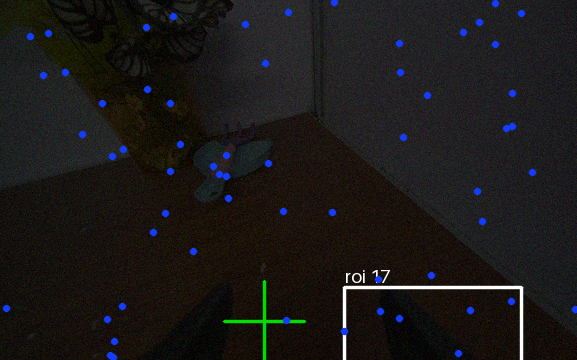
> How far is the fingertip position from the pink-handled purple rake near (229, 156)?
32.2 centimetres
